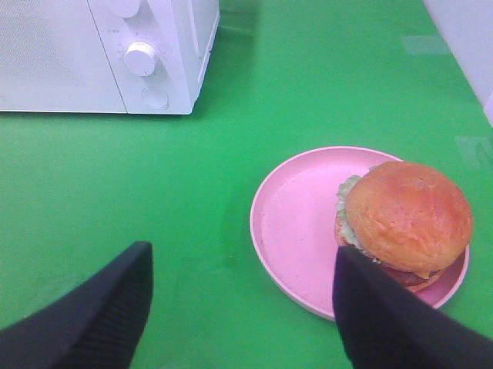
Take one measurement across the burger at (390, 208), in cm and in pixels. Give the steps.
Actual span ≈ 11.5 cm
Edges: (347, 180), (460, 254)
Span in pixels = √((460 − 347)² + (254 − 180)²) = 135 px
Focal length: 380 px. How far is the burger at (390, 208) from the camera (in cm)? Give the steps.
Depth = focal length × actual span / span in pixels = 380 × 11.5 / 135 = 32.4 cm
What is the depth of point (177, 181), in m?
0.462
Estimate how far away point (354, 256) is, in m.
0.110
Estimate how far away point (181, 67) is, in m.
0.468
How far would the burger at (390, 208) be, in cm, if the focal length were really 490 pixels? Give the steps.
Depth = focal length × actual span / span in pixels = 490 × 11.5 / 135 = 41.7 cm
